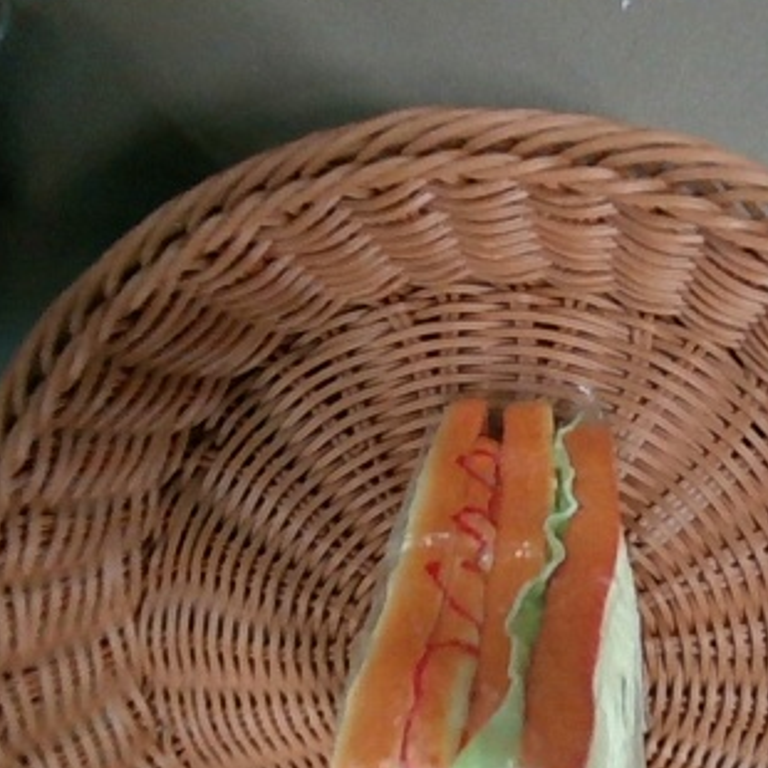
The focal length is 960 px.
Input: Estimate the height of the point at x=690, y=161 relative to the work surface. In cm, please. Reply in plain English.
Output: The point at x=690, y=161 is 6 cm above the work surface.
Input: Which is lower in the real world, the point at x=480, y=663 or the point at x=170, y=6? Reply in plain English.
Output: Of the point at x=480, y=663 and the point at x=170, y=6, the point at x=170, y=6 is lower.
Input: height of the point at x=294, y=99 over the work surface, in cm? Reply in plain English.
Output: Relative to the work surface, the height of the point at x=294, y=99 is 0 cm.
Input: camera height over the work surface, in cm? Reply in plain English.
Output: The lens's height over the work surface is 28 cm.
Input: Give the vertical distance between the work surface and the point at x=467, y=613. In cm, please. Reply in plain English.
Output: Relative to the work surface, the height of the point at x=467, y=613 is 10 cm.
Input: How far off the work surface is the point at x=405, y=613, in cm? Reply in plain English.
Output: Measured up from the work surface, the point at x=405, y=613 is at 10 cm.
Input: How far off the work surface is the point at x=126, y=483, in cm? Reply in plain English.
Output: Measured up from the work surface, the point at x=126, y=483 is at 2 cm.
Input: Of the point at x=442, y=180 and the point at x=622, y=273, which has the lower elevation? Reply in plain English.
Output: Of the point at x=442, y=180 and the point at x=622, y=273, the point at x=622, y=273 is lower.
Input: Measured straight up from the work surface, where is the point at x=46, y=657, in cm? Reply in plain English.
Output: Measured up from the work surface, the point at x=46, y=657 is at 4 cm.
